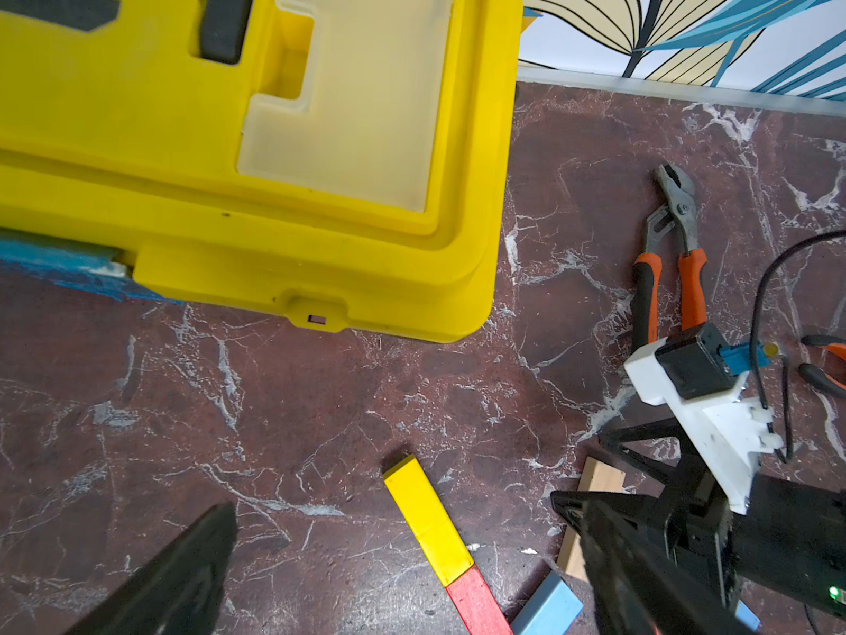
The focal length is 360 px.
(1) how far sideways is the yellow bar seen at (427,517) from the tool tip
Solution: right: 1.7 centimetres
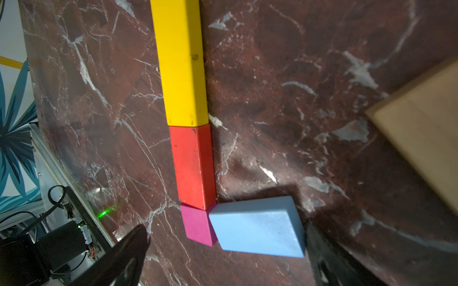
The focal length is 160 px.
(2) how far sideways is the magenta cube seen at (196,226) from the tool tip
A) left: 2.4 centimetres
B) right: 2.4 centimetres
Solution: A
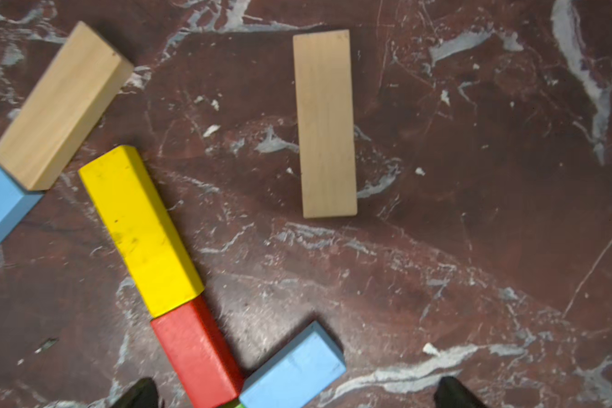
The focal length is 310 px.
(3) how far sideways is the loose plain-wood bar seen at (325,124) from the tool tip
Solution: right: 1.5 centimetres
